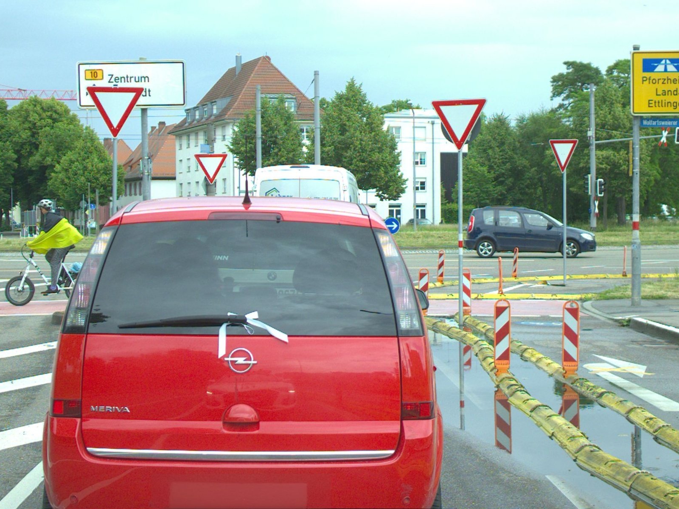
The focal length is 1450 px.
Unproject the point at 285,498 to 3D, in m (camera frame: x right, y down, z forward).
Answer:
(-0.21, 0.93, 5.60)

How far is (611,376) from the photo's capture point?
47.8 ft

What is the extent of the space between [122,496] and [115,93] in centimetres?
1562

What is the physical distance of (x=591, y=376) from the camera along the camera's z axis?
47.1ft

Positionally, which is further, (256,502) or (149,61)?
(149,61)

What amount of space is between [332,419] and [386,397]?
0.75 feet

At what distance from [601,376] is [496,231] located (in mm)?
31628

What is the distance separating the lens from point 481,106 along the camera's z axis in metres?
20.8

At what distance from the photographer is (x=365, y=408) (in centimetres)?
561

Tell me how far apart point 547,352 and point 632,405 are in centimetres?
451

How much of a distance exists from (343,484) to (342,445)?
0.49 feet

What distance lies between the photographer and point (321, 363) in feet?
18.4

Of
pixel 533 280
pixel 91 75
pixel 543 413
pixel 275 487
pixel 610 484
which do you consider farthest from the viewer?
pixel 533 280

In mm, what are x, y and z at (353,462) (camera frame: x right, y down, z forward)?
(54, 803, 5643)

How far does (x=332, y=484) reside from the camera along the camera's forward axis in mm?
5573

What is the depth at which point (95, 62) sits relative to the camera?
81.0 feet

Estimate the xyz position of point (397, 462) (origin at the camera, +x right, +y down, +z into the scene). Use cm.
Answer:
(22, 81, 567)

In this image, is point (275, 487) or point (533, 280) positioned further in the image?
point (533, 280)

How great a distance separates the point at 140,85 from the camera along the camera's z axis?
2469cm

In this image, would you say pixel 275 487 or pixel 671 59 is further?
pixel 671 59

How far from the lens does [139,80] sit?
2471 centimetres

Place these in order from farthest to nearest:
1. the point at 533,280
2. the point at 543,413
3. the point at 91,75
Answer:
the point at 533,280, the point at 91,75, the point at 543,413

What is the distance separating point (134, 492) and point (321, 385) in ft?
2.70
